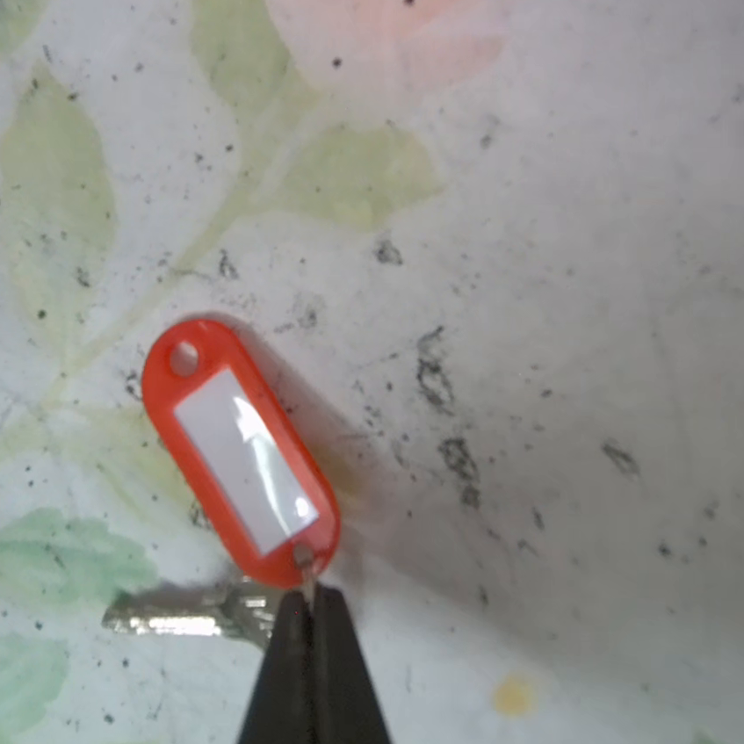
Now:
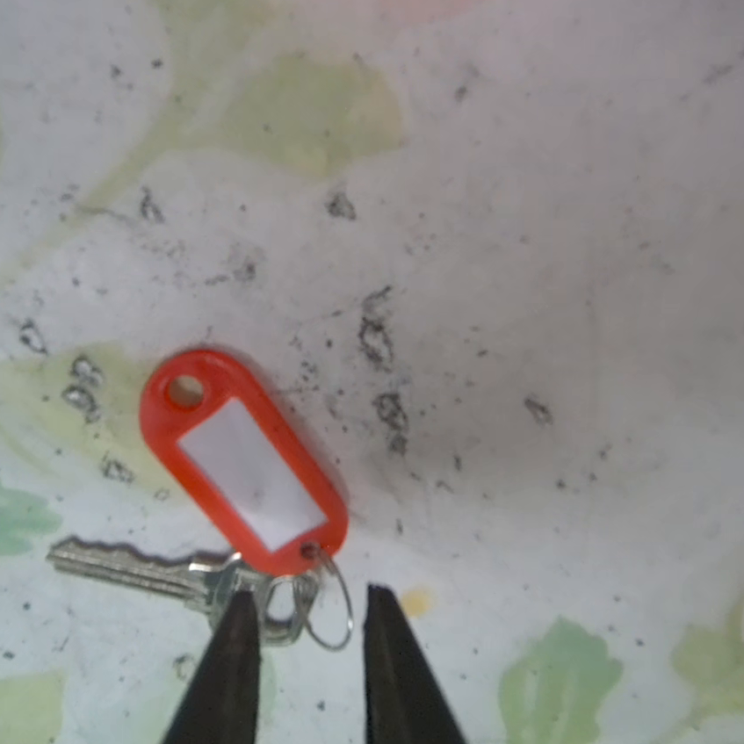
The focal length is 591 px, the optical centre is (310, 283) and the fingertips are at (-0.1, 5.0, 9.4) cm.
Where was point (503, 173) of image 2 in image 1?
[539, 209]
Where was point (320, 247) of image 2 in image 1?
[372, 292]
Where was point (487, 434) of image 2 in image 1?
[567, 485]
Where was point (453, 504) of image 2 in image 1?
[540, 570]
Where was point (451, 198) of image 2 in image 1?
[490, 237]
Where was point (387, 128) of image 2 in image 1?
[422, 179]
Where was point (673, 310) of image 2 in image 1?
out of view
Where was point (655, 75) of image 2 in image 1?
[677, 101]
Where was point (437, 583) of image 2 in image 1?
[537, 672]
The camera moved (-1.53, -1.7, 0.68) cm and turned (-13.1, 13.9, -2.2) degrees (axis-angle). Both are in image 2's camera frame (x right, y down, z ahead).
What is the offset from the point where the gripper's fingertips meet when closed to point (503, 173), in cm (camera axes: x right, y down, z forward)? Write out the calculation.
In image 1: (539, 209)
Lens distortion: small
With the camera's turn undone = (539, 209) rotated by (13.1, -13.9, 2.2) degrees = (398, 80)
Disparity in x = 398 - 503 = -105 px
Pixels from centre = 398 - 310 = 88 px
Depth = (focal length × move right - pixels from centre × move ahead) / disparity = (591 × (-1.53) - 88 × 0.68) / (-105) = (-904.23 - 59.84) / (-105) = -964.07 / (-105) = 9.2 cm
Right of the camera = (x - centre x) × depth / focal length = (503 - 310) × 9.2 / 591 = 3.0 cm
Down from the camera = (y - centre y) × depth / focal length = (173 - 283) × 9.2 / 591 = -1.7 cm
From the fingertips = (right, down, depth) - fingertips = (3.0, -1.7, 9.2) - (-0.1, 5.0, 9.4) = (3.1, -6.7, -0.2) cm
If I closed now, would that point be between the fingertips? no
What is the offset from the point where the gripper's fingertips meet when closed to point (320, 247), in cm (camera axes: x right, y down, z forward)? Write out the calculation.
In image 1: (372, 292)
Lens distortion: small
With the camera's turn undone = (372, 292) rotated by (13.1, -13.9, 2.2) degrees = (229, 154)
Disparity in y = 154 - 247 = -93 px
Pixels from centre = 154 - 283 = -129 px
Depth = (focal length × move down - pixels from centre × move ahead) / disparity = (591 × (-1.7) - (-129) × 0.68) / (-93) = (-1004.7 - (-87.72)) / (-93) = -916.98 / (-93) = 9.9 cm
Right of the camera = (x - centre x) × depth / focal length = (320 - 310) × 9.9 / 591 = 0.2 cm
Down from the camera = (y - centre y) × depth / focal length = (247 - 283) × 9.9 / 591 = -0.6 cm
From the fingertips = (right, down, depth) - fingertips = (0.2, -0.6, 9.9) - (-0.1, 5.0, 9.4) = (0.3, -5.6, 0.5) cm
If I closed now, would that point be between the fingertips? no
